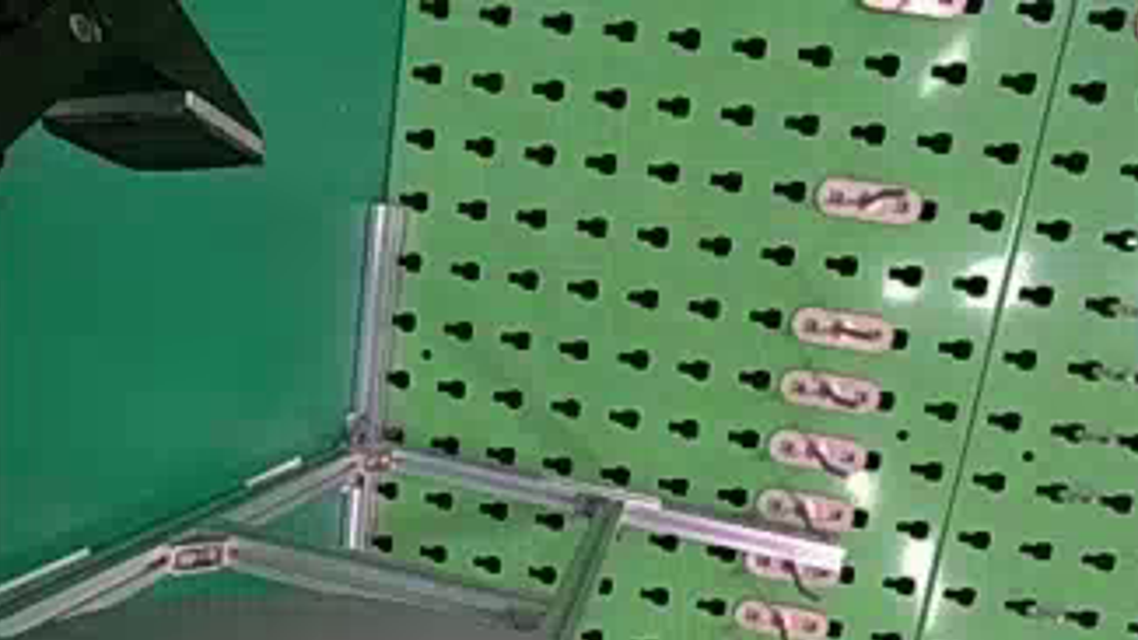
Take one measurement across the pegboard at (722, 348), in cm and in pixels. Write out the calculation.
Physical size ≈ 46.8 cm
Opposite edges: (408, 272), (969, 409)
Size in pixels = sqrt((969 - 408)^2 + (409 - 272)^2) = 577 px
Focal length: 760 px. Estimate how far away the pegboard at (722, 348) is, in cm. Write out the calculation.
Distance = focal length * physical size / size in pixels = 760 * 46.8 / 577 = 61.6 cm
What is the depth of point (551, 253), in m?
0.612
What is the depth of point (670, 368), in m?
0.617
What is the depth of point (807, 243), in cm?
58.8
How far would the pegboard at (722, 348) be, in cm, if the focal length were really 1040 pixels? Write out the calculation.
Distance = focal length * physical size / size in pixels = 1040 * 46.8 / 577 = 84.4 cm
